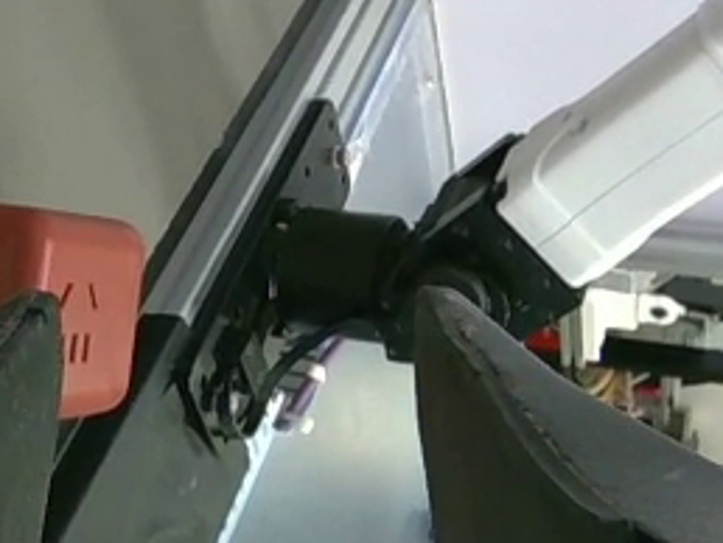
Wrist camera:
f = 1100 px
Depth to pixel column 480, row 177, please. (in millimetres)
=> approximately 496 mm
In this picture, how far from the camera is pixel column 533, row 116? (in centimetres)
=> approximately 84.0 cm
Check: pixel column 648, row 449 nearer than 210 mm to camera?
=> yes
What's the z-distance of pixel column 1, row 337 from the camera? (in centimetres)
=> approximately 11.9 cm
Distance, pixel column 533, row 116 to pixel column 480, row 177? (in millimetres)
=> approximately 361 mm
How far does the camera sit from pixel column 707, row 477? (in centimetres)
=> approximately 8.9 cm
